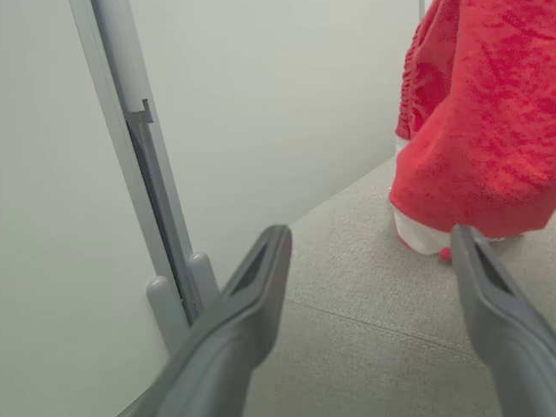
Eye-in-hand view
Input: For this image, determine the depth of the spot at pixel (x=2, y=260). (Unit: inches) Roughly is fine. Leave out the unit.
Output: 22
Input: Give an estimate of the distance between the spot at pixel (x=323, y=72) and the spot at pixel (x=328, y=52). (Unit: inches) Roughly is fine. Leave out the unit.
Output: 2
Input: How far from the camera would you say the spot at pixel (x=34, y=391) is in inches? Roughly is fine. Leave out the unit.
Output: 23
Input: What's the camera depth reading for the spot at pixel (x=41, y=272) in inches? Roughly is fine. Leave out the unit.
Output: 23
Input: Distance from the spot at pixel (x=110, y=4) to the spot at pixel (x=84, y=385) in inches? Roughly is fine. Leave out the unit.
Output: 20
